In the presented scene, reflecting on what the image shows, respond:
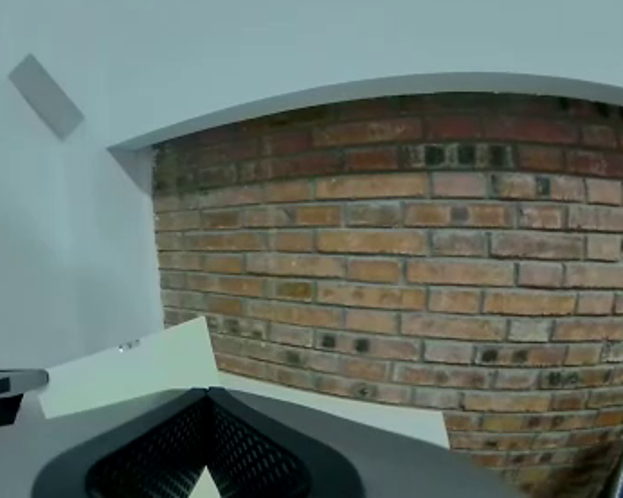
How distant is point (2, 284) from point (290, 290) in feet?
2.405

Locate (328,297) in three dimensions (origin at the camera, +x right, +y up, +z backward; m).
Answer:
(0.042, -0.112, -0.647)

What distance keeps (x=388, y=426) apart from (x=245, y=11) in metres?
0.927

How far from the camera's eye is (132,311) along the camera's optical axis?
647mm

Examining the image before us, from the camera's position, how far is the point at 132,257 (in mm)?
649

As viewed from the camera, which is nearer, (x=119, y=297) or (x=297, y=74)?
(x=297, y=74)

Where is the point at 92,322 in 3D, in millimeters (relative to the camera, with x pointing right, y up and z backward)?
(-573, -204, -552)

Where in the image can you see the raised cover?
[146,355]

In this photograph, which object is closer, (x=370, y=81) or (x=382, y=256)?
(x=370, y=81)

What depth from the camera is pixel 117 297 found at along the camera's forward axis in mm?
599

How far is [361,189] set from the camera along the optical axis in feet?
2.003

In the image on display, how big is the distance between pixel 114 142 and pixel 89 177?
0.112 m

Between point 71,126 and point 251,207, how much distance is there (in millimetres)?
542

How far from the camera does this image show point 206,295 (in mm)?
709

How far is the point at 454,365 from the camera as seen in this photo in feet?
1.996

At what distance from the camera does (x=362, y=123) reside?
0.591 meters

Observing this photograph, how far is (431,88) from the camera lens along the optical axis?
48.9 centimetres
